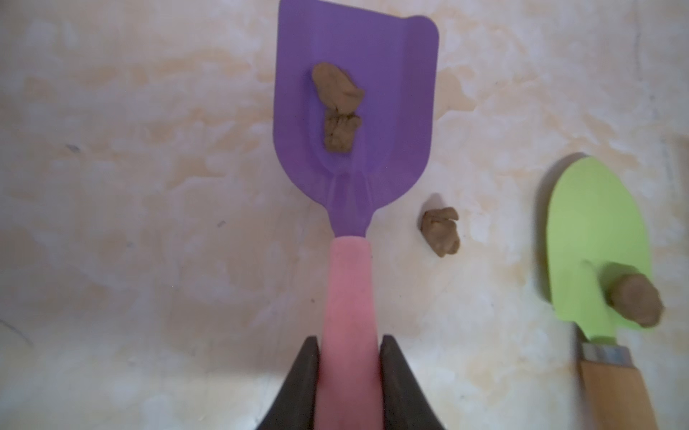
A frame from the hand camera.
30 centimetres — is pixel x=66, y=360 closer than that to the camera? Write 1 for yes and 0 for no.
1
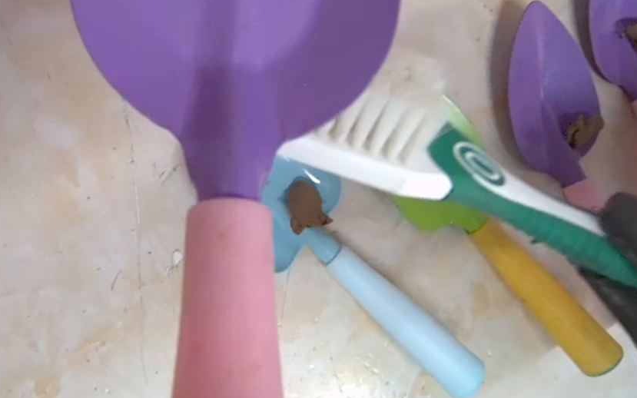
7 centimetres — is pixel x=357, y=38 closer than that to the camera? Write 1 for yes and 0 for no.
0
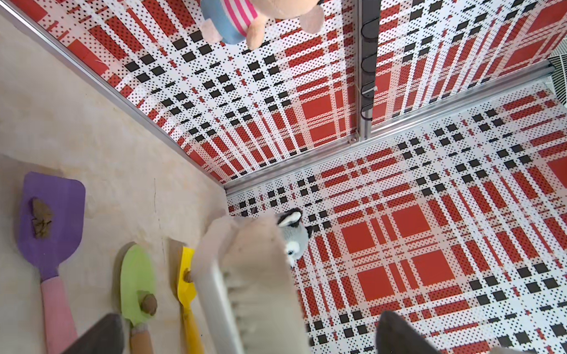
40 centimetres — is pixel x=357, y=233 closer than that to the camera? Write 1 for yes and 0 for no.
0
